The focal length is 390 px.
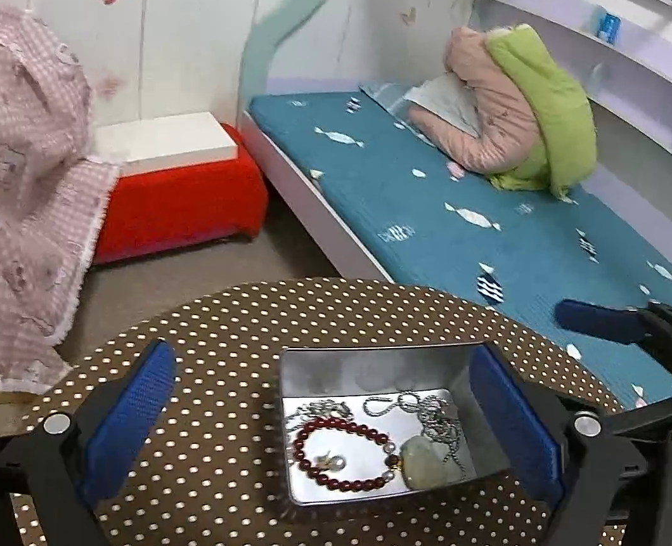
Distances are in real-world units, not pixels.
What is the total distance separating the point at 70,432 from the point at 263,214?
1.307 metres

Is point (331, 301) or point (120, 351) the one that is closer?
point (120, 351)

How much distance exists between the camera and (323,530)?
0.205 metres

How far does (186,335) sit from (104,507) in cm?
15.0

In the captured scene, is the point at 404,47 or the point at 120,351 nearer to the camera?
the point at 120,351

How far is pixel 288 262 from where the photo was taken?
1.374 meters

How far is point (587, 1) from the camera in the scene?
1.085 m

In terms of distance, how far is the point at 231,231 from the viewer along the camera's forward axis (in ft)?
4.291

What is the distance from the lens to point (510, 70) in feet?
3.530

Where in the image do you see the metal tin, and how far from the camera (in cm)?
[373,368], 25.1 cm

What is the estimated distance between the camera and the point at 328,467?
0.233 meters

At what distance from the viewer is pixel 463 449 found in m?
0.259

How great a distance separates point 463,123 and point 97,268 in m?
1.356

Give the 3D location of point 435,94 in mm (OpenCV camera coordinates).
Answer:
(375, -650, 1295)

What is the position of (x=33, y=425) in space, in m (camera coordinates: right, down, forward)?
(-0.207, 0.113, 0.194)

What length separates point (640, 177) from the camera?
3.888ft

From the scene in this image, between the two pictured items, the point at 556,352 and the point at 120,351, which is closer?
the point at 120,351

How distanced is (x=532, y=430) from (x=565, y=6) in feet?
6.105

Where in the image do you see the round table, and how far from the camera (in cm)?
(208,500), 20.3 cm
